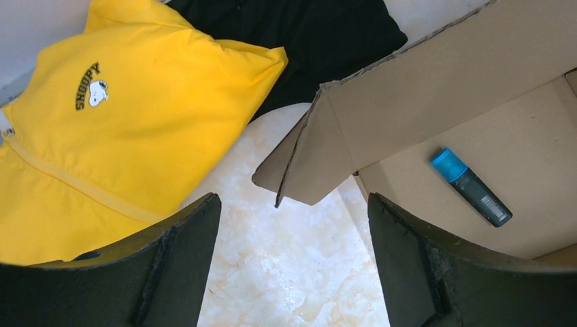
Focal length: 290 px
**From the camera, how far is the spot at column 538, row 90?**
Estimated at 325 mm.

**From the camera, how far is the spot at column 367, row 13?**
Estimated at 343 mm.

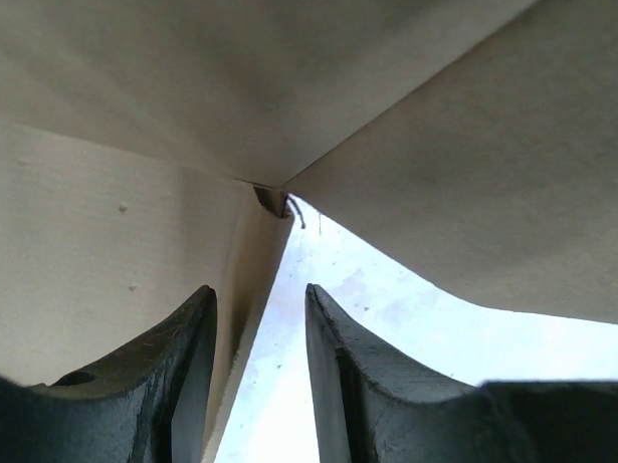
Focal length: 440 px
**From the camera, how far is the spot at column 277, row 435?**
Estimated at 225 mm.

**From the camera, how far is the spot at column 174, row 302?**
Estimated at 186 mm.

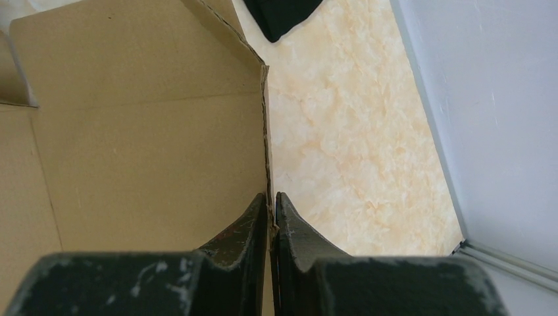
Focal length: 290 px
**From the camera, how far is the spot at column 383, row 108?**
Estimated at 437 mm.

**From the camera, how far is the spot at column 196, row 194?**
Estimated at 184 mm.

